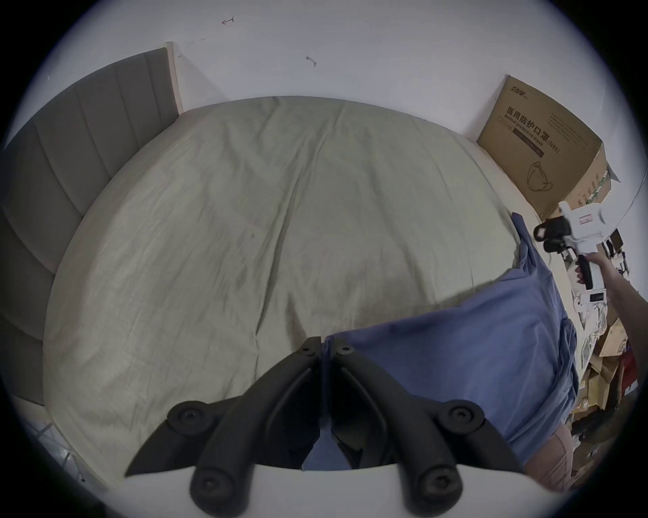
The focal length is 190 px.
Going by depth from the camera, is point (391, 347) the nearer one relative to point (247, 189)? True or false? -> True.
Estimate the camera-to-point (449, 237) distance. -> 24.9 centimeters.
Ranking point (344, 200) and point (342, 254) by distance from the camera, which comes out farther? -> Point (344, 200).
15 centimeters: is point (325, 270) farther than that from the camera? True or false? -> True.
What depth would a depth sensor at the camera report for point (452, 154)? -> 45.4 centimeters.
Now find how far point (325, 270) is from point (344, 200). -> 11.5 centimeters.
